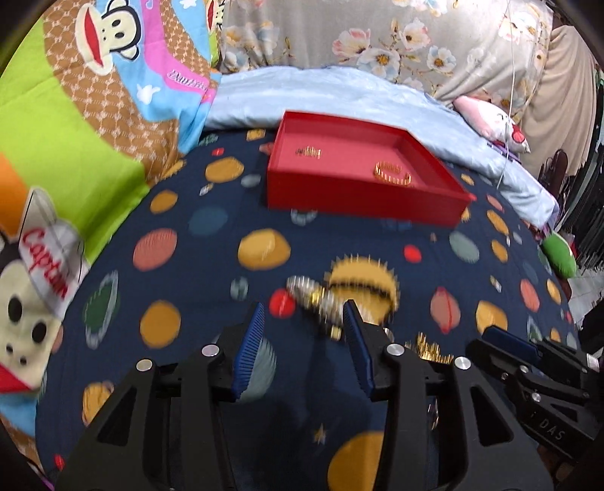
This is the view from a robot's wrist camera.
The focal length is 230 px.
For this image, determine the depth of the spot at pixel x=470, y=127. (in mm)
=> Its depth is about 802mm.
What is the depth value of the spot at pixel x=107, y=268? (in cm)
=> 16.8cm from the camera.
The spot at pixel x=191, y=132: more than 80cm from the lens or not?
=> No
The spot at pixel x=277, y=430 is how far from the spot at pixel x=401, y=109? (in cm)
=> That's roughly 86.1cm.
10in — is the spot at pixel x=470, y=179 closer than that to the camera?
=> No
